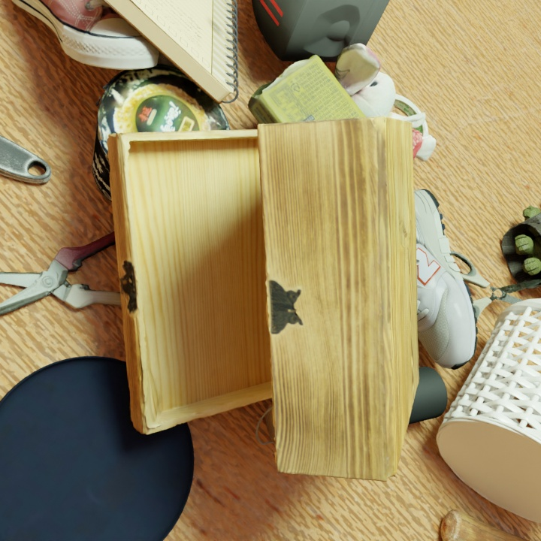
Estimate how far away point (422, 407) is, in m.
0.729
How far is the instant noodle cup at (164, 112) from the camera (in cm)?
72.0
